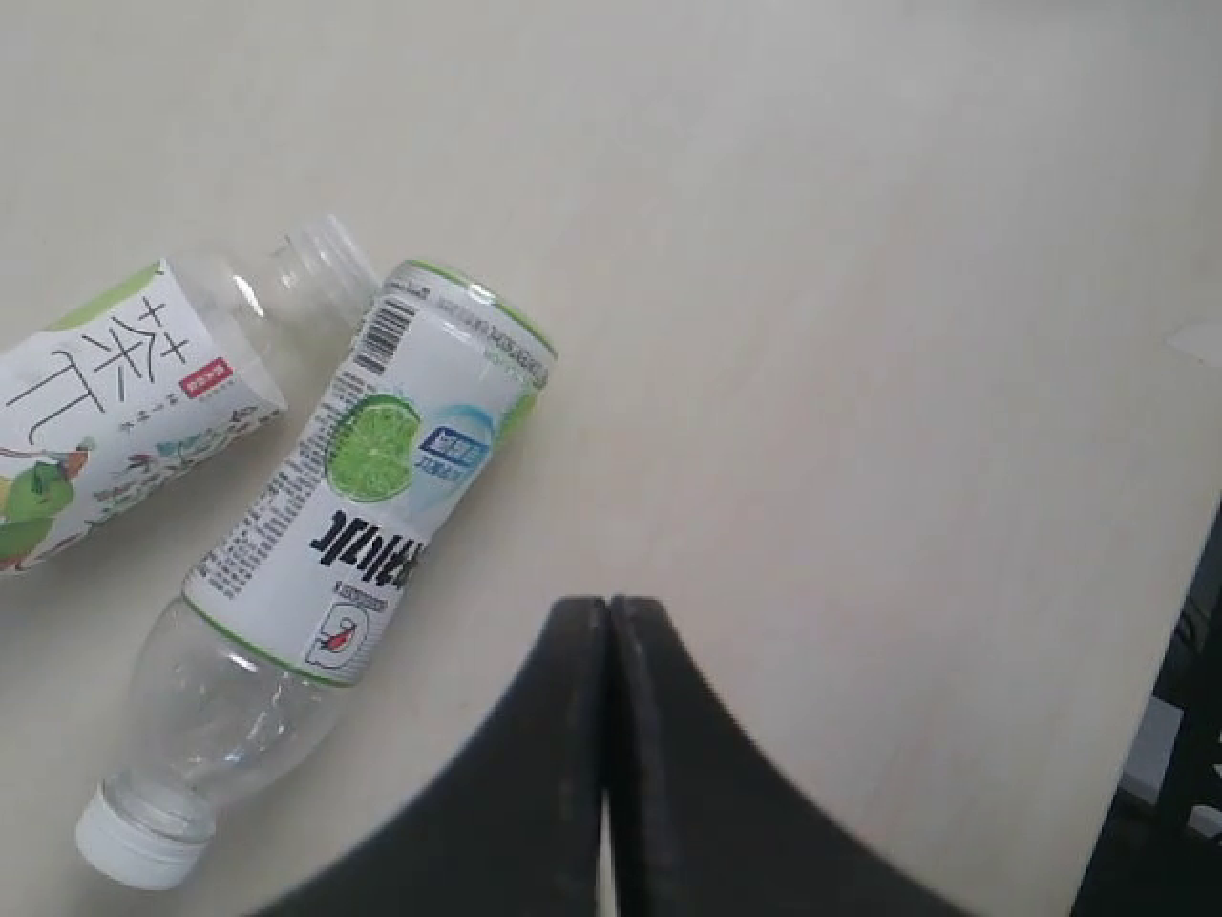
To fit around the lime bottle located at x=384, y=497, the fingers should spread six centimetres.
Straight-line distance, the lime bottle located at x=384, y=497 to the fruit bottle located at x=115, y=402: nine centimetres.
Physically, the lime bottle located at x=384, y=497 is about twenty-two centimetres in length.
